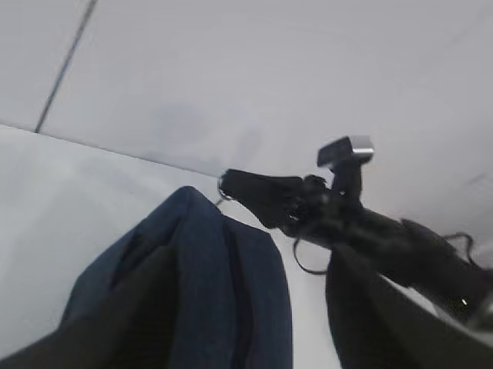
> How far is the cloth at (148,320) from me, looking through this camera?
Approx. 0.09 meters.
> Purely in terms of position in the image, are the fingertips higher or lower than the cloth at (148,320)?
Higher.
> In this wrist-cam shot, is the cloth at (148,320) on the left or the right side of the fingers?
Left.
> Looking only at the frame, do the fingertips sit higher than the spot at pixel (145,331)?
Yes.
